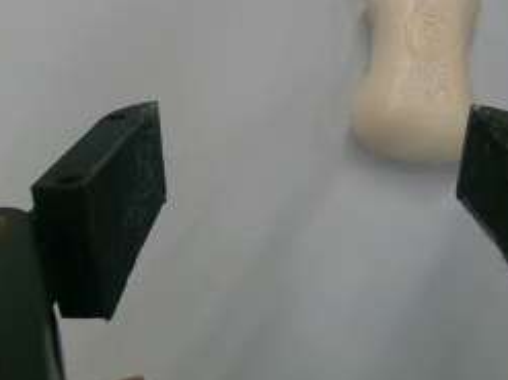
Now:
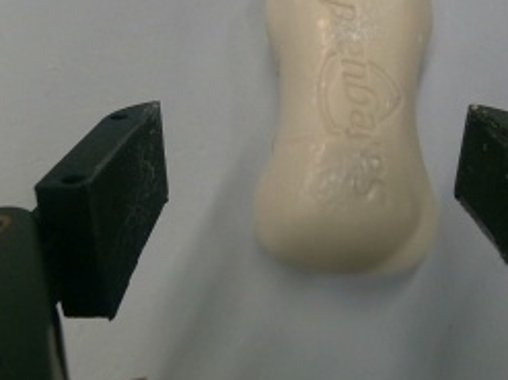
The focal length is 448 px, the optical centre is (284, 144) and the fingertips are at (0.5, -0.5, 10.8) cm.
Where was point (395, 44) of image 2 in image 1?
[458, 8]
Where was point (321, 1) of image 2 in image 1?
out of view
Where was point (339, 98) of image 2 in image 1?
[419, 36]
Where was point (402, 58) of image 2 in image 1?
[461, 17]
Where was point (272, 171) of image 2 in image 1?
[368, 81]
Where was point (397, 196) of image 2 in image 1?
[456, 100]
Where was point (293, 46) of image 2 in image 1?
[387, 3]
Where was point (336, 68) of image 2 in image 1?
[418, 18]
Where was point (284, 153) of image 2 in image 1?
[379, 68]
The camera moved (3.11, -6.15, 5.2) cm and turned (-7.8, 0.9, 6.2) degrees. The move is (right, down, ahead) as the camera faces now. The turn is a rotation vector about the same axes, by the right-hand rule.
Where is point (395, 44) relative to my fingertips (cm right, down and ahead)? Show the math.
Match in image 1: (458, 8)
Lens distortion: small
With the camera's turn undone = (458, 8) rotated by (7.8, -0.9, -6.2) degrees = (440, -80)
Shift in y = -80 - 44 = -124 px
Pixels from centre = -80 - 144 = -224 px
Depth = (focal length · move down - pixels from centre · move ahead) / shift = (448 · (-6.15) - (-224) · 5.2) / (-124) = (-2755.2 - (-1164.8)) / (-124) = -1590.4 / (-124) = 12.8 cm
Right of the camera = (x - centre x) · depth / focal length = (395 - 284) · 12.8 / 448 = 3.2 cm
Down from the camera = (y - centre y) · depth / focal length = (44 - 144) · 12.8 / 448 = -2.9 cm
From the fingertips = (right, down, depth) - fingertips = (3.2, -2.9, 12.8) - (0.5, -0.5, 10.8) = (2.7, -2.4, 2.0) cm
If I closed now, would that point be between the fingertips? no
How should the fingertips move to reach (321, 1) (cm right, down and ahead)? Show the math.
Match in image 1: out of view, so can't triangulate
Depth by eye ≈ 13.0 cm
Right of the camera = (x - centre x) · depth / focal length = (321 - 284) · 13.0 / 448 = 1.1 cm
Down from the camera = (y - centre y) · depth / focal length = (1 - 144) · 13.0 / 448 = -4.1 cm
From the fingertips = (right, down, depth) - fingertips = (1.1, -4.1, 13.0) - (0.5, -0.5, 10.8) = (0.6, -3.6, 2.2) cm
If I closed now, would that point be between the fingertips? no
